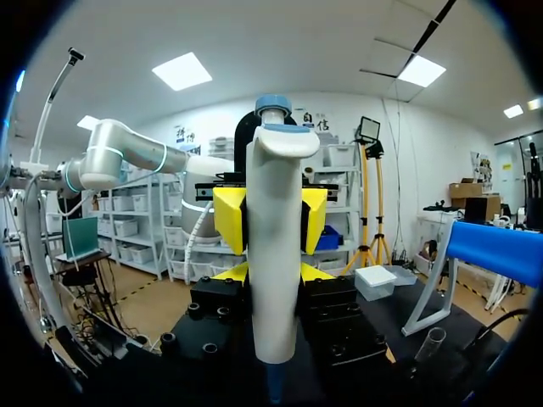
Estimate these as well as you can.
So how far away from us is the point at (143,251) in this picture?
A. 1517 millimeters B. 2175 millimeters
B
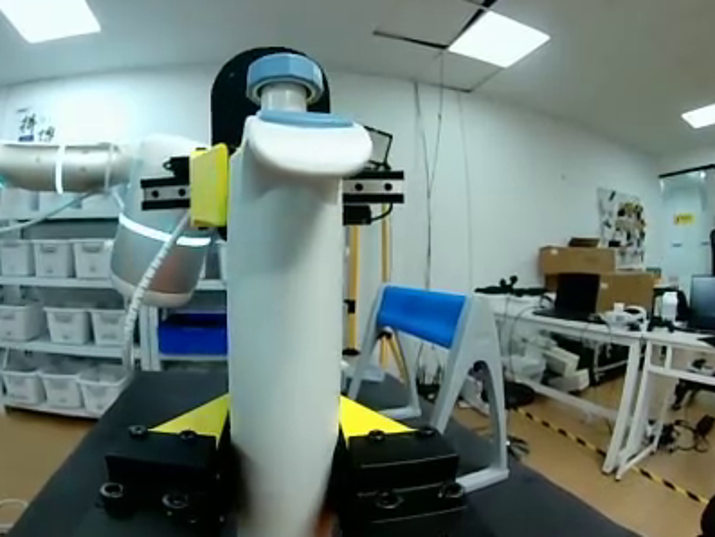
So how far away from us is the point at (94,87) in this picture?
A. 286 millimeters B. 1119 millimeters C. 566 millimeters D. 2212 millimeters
D
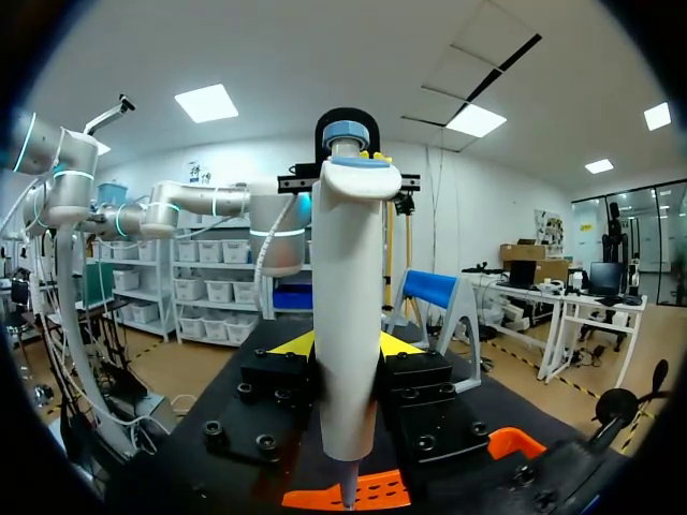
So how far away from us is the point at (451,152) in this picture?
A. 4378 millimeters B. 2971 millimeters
B
